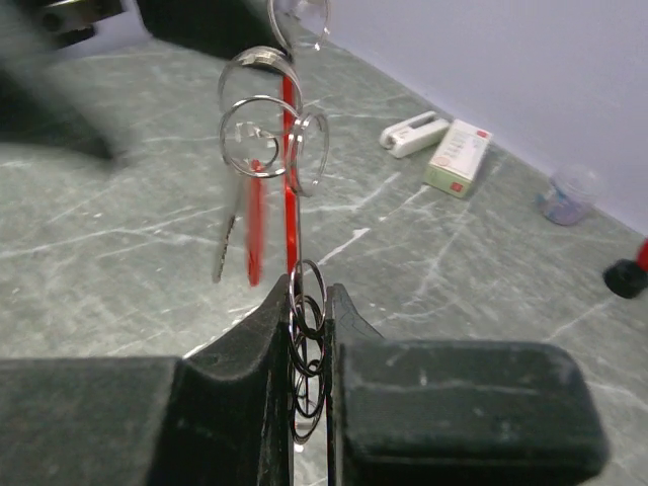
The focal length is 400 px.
farther from camera (the spot at 590,166 vs the spot at 159,253) - the spot at 590,166
measured depth of the spot at 354,302 - 392 mm
front-most of the spot at 83,419, the spot at 187,243 - the spot at 83,419
the spot at 92,140 camera range - 92 mm
measured depth of the spot at 469,127 - 540 mm
direct distance the spot at 469,127–the spot at 83,419 - 574 mm
the spot at 590,166 to the spot at 187,243 dist - 526 mm
